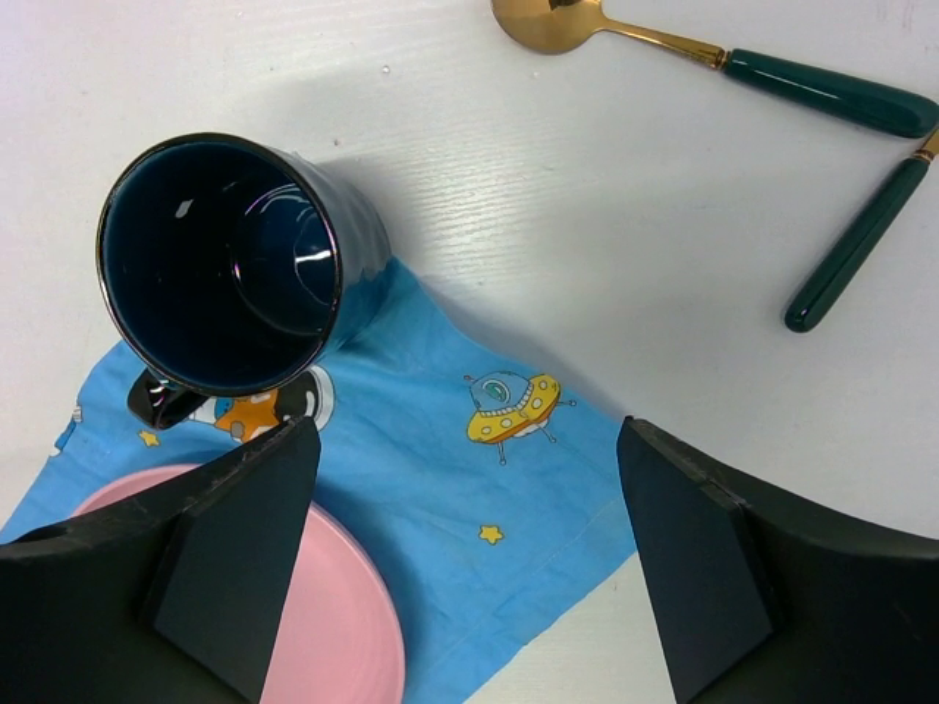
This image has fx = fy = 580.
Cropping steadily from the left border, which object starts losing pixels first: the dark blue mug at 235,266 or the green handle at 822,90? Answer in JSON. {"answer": "the dark blue mug"}
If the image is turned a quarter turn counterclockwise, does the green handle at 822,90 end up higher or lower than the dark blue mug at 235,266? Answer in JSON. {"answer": "higher"}
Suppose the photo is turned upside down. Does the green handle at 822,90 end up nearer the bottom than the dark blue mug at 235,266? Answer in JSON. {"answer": "yes"}
